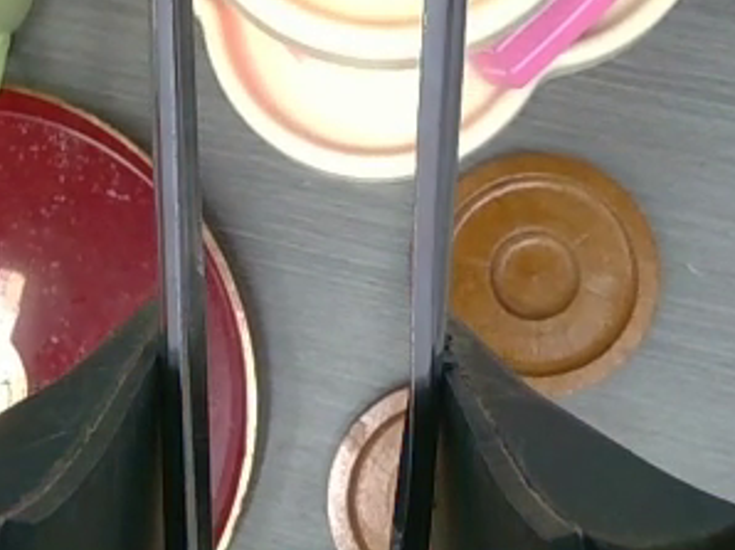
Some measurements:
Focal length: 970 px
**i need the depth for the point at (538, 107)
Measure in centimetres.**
The depth is 44.9 centimetres.

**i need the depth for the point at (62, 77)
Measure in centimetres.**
The depth is 46.3 centimetres.

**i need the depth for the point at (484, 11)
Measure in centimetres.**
The depth is 30.7 centimetres.

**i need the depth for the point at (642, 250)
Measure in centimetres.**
The depth is 43.7 centimetres.

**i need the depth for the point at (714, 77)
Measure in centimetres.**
The depth is 44.5 centimetres.

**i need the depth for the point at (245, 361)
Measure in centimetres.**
The depth is 42.9 centimetres.

